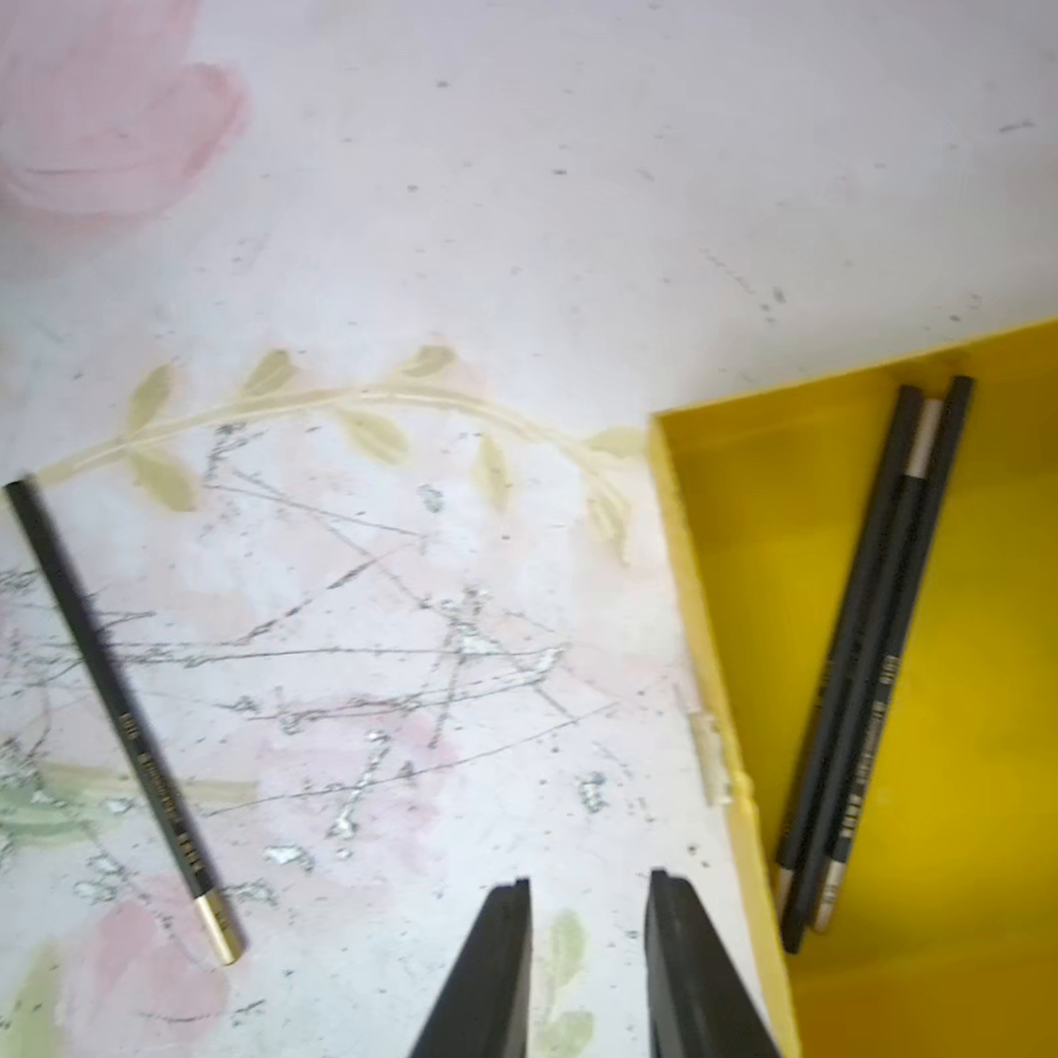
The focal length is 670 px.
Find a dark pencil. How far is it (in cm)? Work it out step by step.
Position in the image: (22, 493)
Endpoints: (17, 481), (236, 959)
Size in the image = sqrt((236 - 17)**2 + (959 - 481)**2) = 526 px
Actual size ~ 17.7 cm
Distance from the camera = focal length * actual size / size in the image = 670 * 17.7 / 526 = 22.5 cm
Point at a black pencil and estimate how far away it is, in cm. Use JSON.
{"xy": [906, 589], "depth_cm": 22.0}
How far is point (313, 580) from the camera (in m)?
0.24
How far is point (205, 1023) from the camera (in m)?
0.24
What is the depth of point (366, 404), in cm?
23.8
